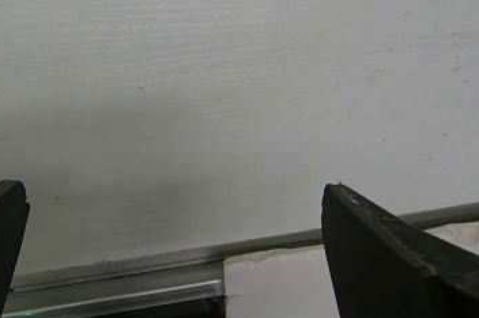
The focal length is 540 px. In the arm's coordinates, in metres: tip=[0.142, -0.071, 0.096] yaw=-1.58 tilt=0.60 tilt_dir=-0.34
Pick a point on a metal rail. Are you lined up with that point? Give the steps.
Metal rail: pixel (117, 288)
Where the gripper would land if lowered vertically: (134, 111)
Error right in the picture: about -0.010 m
Error up in the picture: about -0.091 m
Picture right, in the arm's axes = (cos(yaw), sin(yaw)) = (cos(-1.58), sin(-1.58)) = (-0.009, -1.000)
Picture up, in the arm's axes = (-sin(yaw), cos(yaw)) = (1.000, -0.009)
Move = error right * picture right + error up * picture up = -0.010 * (-0.009, -1.000) + (-0.091) * (1.000, -0.009) = (-0.091, 0.011) m
New position = tip + move = (0.142, -0.071) + (-0.091, 0.011) = (0.051, -0.060) m
Length of the move = sqrt((-0.091)^2 + 0.011^2) = 0.092 m
Lined up (within 0.02 m)? 0.092 >= 0.02, so no
